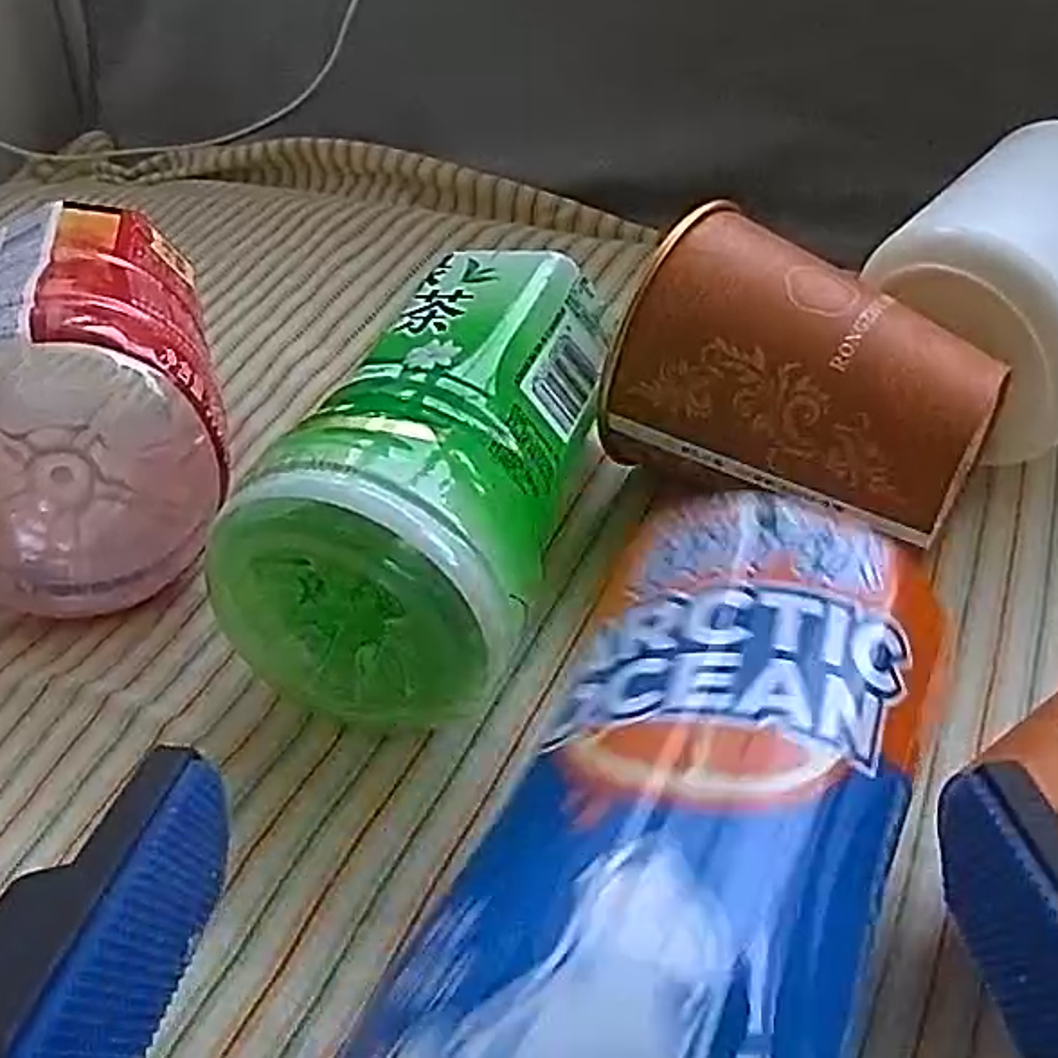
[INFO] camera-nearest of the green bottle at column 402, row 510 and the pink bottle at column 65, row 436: the green bottle
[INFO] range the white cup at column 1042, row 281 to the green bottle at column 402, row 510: 16.3 centimetres
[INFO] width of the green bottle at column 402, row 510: 5.9 centimetres
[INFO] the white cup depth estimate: 25.1 centimetres
